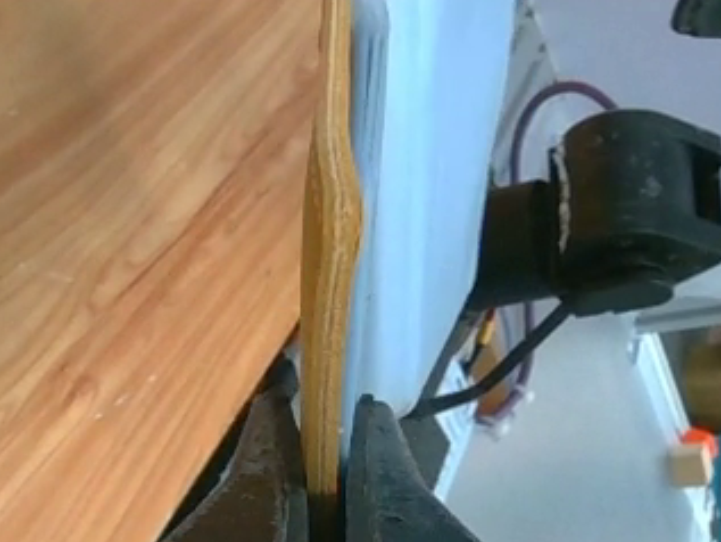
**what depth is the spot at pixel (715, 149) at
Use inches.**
18.5

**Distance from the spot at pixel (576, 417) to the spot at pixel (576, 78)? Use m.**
0.277

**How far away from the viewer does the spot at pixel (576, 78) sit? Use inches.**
31.2

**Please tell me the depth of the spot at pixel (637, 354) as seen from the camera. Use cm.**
84.5

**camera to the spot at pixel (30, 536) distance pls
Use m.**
0.281

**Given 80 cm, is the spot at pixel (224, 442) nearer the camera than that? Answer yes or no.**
yes

